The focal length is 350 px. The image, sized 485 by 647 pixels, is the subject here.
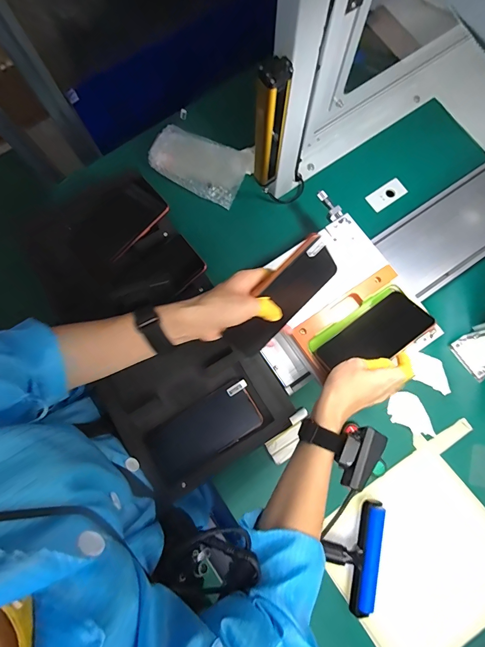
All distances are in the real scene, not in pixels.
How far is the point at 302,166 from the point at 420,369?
0.44 metres

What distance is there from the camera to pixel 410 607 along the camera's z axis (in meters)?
0.56

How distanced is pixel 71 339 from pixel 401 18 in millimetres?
948

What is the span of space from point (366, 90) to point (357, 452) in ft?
1.93

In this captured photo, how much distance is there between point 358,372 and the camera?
1.379ft

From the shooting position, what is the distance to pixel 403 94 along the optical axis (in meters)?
0.68

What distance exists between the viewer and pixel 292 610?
1.029ft

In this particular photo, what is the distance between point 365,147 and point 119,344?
0.62 metres

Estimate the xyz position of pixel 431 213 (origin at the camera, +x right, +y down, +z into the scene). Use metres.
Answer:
(0.316, -0.183, 0.584)

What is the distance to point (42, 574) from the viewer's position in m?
0.19

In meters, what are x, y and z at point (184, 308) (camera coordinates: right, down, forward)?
(-0.062, -0.016, 0.372)

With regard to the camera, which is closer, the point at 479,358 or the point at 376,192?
the point at 479,358

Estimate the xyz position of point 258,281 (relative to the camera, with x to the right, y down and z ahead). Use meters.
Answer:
(0.019, -0.049, 0.409)

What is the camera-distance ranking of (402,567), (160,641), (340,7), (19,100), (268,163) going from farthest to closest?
(19,100), (402,567), (268,163), (340,7), (160,641)

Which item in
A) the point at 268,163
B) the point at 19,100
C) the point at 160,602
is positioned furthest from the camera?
the point at 19,100

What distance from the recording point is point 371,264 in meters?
0.53

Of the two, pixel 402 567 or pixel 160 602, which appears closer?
pixel 160 602

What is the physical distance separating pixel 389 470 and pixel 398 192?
515 millimetres

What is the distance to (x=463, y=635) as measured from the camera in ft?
1.77

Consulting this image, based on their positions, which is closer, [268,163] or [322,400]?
[322,400]

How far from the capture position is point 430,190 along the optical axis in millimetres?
666

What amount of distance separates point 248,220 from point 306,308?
9.48 inches

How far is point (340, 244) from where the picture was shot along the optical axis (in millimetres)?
550
